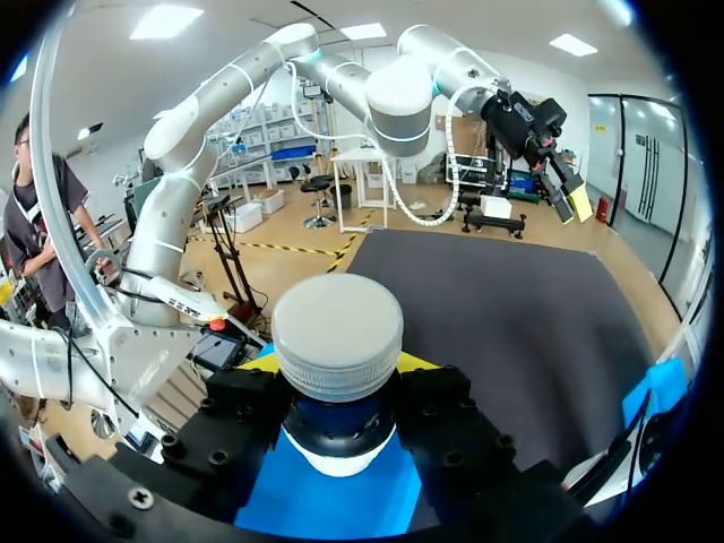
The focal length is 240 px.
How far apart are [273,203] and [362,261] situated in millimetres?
2756

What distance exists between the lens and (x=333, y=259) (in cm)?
189.6

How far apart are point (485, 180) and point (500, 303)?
232.9cm

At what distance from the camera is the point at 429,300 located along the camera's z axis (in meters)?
0.363

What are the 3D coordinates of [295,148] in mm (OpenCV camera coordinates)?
(-941, -2065, 3834)

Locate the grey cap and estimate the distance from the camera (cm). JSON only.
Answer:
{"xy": [336, 336], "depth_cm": 6.3}

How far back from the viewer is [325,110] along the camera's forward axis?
339.0cm

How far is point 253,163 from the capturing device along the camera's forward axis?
2.760 meters

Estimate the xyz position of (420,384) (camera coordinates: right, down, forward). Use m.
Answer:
(0.026, 0.043, 0.076)

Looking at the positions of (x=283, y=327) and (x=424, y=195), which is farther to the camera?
(x=424, y=195)

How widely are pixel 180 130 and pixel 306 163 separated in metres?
3.840

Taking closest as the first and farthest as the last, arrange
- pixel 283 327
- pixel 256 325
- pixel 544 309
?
pixel 283 327
pixel 544 309
pixel 256 325

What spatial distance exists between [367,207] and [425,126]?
2557 millimetres

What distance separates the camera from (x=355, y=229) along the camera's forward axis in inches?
89.54

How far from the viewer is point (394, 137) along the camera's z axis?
33.8cm

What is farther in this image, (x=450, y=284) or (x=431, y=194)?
(x=431, y=194)

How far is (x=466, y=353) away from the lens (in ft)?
0.888

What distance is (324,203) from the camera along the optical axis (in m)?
2.905
